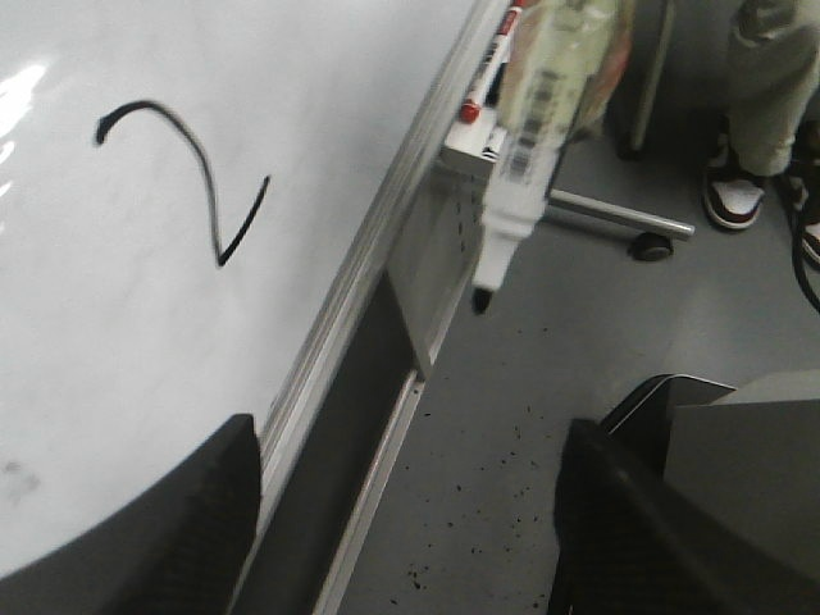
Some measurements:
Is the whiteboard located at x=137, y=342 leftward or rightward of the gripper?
Left.
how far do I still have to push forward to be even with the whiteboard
4.1 in.
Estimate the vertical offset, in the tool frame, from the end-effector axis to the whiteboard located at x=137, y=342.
1.0 in down.
